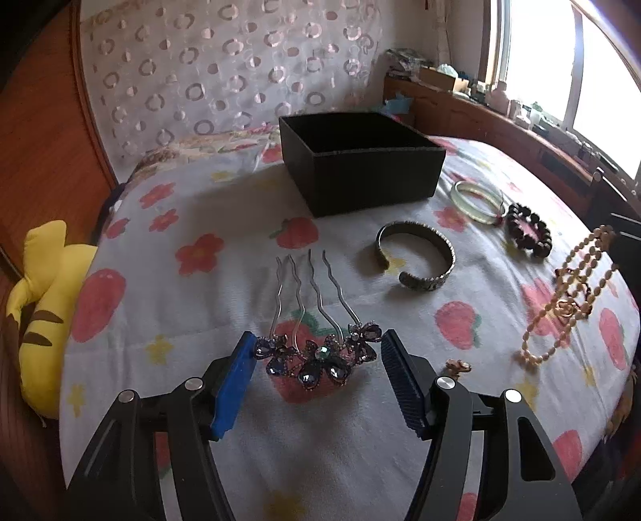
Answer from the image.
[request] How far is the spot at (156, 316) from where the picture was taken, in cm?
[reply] approx. 14.1 centimetres
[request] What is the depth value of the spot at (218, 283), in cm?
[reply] approx. 15.9 centimetres
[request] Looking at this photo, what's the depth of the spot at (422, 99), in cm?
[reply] approx. 140.5 centimetres
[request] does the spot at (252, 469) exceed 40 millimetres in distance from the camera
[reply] yes
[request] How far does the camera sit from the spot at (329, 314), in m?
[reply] approx. 0.144 metres
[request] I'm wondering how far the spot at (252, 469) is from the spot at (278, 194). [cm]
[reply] approx. 21.9 centimetres
